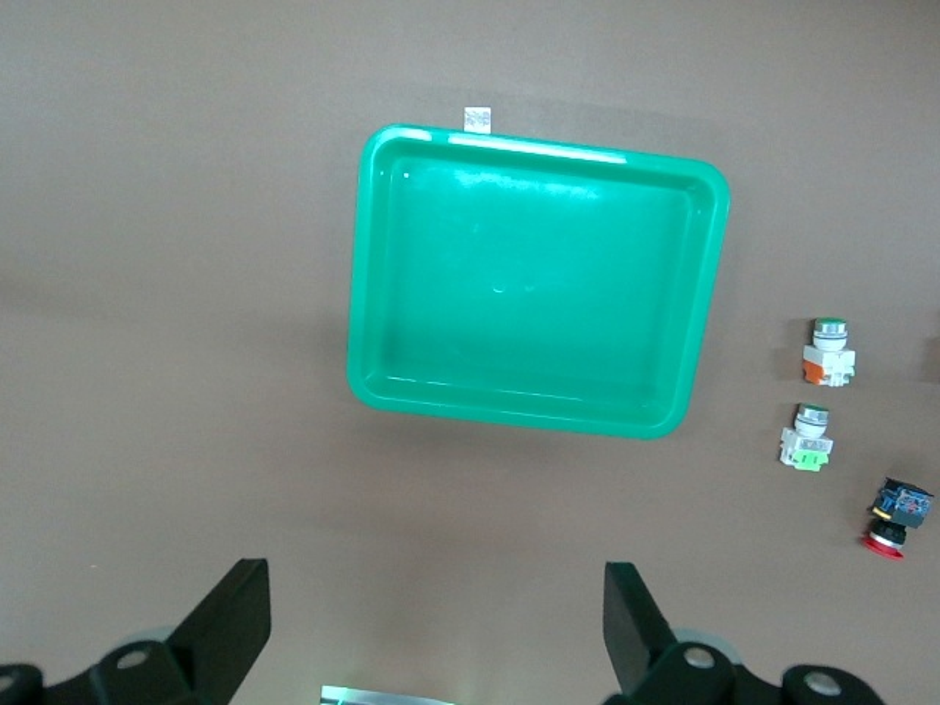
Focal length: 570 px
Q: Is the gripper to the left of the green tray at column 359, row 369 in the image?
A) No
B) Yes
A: A
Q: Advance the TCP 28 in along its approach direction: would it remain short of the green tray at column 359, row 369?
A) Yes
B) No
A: B
